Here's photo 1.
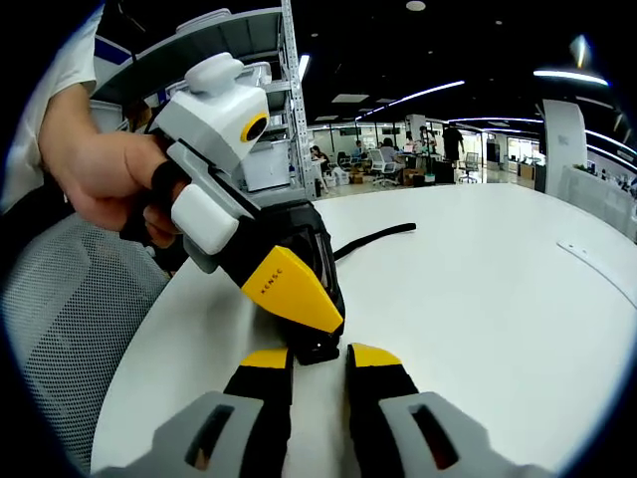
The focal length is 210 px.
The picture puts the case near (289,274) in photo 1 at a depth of 0.09 meters.
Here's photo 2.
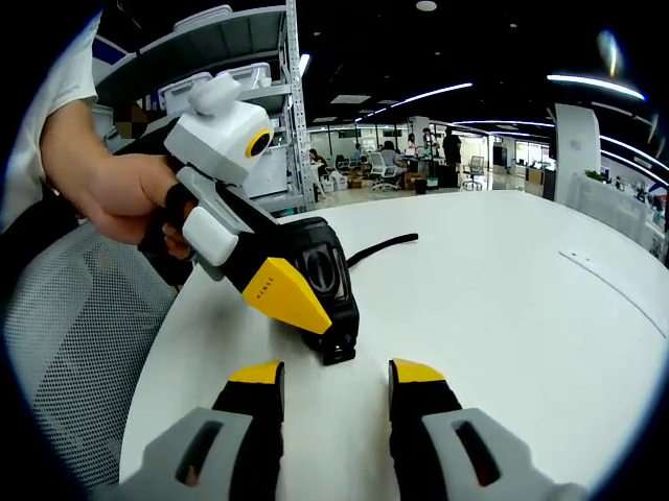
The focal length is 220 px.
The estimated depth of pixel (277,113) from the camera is 1.19 meters.
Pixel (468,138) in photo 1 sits 4.47 meters from the camera.
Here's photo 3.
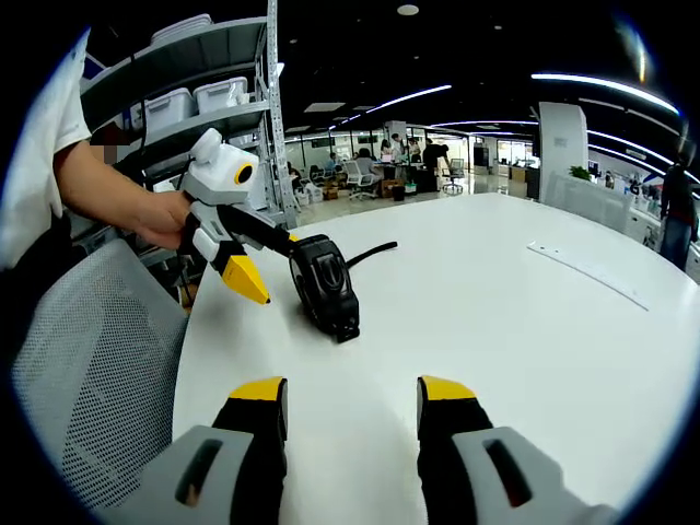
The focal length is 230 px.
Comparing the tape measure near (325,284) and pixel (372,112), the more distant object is pixel (372,112).
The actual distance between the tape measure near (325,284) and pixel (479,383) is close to 0.16 meters.
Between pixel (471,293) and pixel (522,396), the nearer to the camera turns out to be pixel (522,396).
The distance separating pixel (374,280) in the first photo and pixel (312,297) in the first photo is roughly 0.11 meters.
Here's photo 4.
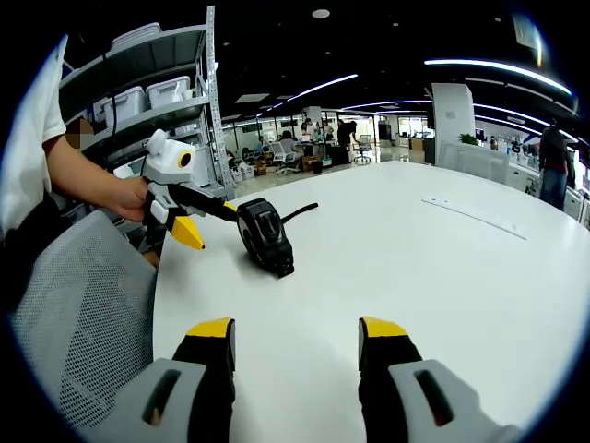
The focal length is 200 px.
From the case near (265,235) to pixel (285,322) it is 0.10 meters.
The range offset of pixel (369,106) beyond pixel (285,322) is 4.86 meters.
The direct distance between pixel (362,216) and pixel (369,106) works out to 6.39 meters.
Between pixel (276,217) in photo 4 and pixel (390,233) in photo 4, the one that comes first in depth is pixel (276,217) in photo 4.
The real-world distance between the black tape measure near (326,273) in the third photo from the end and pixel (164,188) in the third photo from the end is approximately 0.13 meters.
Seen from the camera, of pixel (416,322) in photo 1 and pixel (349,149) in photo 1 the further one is pixel (349,149) in photo 1.
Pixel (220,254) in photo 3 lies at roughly 0.18 meters from the camera.
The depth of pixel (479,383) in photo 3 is 0.15 meters.
